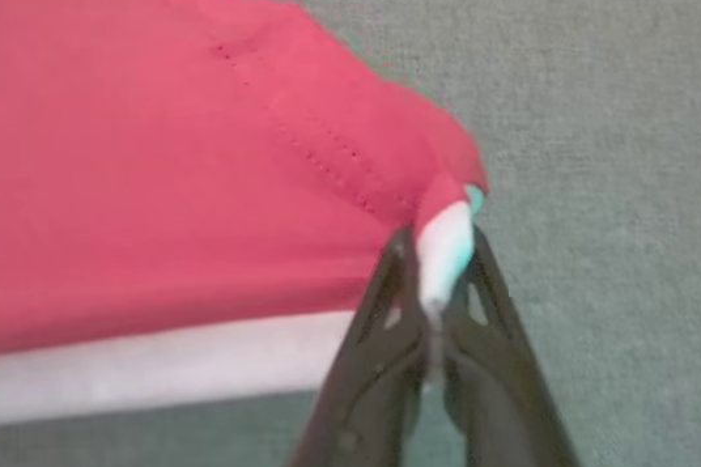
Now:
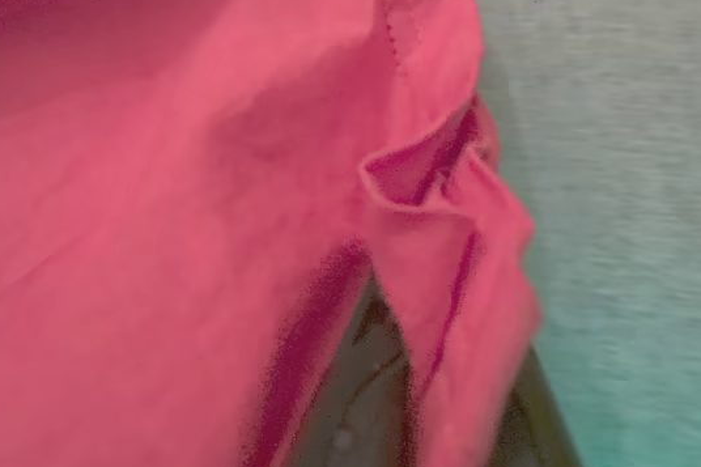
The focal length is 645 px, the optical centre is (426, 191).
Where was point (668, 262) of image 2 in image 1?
out of view
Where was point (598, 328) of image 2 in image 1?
out of view
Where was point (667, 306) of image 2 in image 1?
out of view
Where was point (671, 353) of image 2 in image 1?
out of view
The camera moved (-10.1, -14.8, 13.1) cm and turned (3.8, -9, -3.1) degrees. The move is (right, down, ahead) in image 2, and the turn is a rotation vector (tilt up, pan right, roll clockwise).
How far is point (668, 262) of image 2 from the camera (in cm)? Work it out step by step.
In image 1: out of view, so can't triangulate
Estimated depth: about 11.2 cm
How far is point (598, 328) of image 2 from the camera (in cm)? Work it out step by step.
In image 1: out of view, so can't triangulate
Estimated depth: about 10.6 cm
